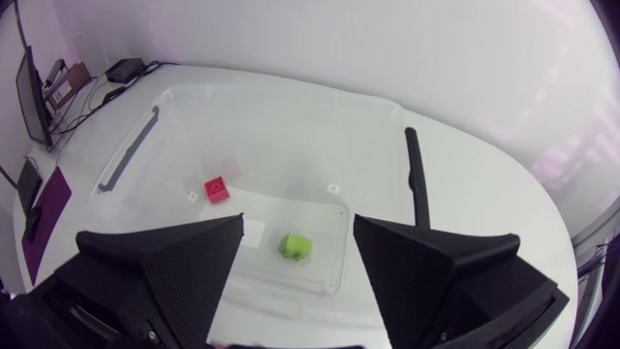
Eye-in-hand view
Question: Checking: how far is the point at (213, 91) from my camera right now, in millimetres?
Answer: 222 mm

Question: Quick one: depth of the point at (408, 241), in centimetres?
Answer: 6.8 cm

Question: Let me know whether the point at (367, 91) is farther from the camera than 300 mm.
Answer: Yes

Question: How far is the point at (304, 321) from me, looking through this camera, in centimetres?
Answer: 22.5 cm

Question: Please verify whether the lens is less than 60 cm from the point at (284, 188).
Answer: Yes

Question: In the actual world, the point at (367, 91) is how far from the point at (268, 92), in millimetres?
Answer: 361 mm

